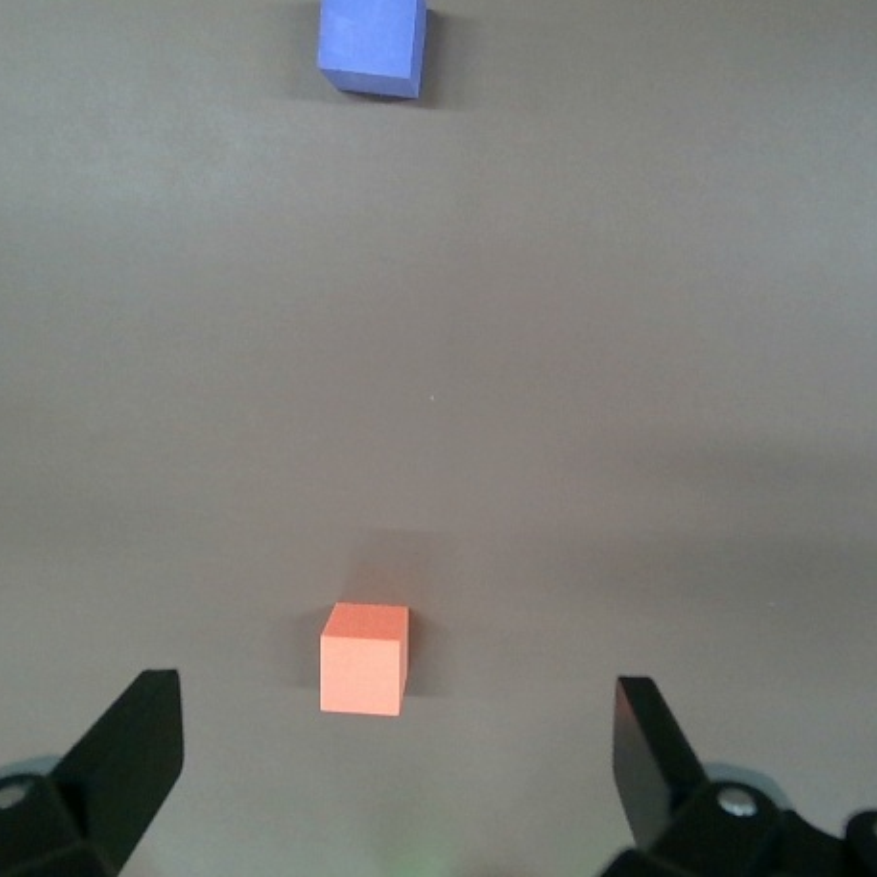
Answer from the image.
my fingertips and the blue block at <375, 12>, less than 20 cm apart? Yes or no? no
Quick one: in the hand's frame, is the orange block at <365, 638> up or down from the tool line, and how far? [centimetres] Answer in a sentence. The TCP, moving up or down in gripper coordinates to center on the orange block at <365, 638>, needs to go 15.1 cm down.
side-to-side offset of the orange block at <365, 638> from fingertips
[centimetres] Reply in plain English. 5.2 cm left to line up with the orange block at <365, 638>.
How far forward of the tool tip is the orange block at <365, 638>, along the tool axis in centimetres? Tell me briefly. 38.2 cm.
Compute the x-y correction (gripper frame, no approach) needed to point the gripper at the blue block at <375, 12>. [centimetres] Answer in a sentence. To center the blue block at <375, 12> on the tool axis, the gripper moves 3.5 cm left and 27.8 cm up.
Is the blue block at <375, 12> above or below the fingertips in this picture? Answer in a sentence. In the picture, the blue block at <375, 12> is above the fingertips.
